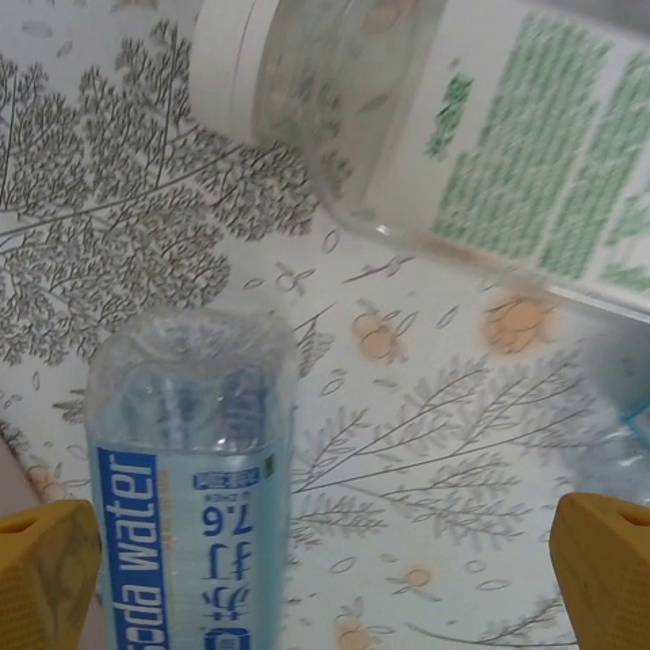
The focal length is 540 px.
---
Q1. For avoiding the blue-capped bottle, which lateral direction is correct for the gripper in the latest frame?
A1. right

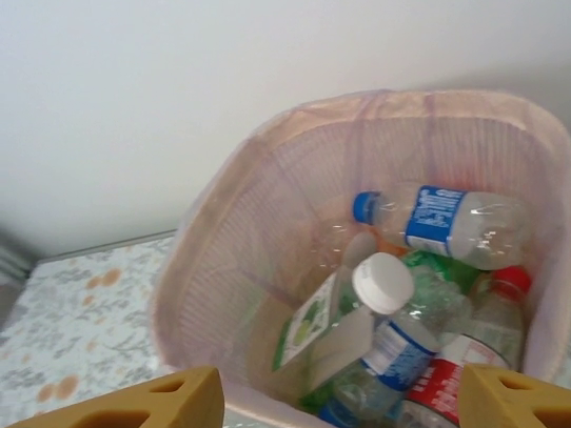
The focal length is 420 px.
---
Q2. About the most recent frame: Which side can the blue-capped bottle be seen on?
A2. right

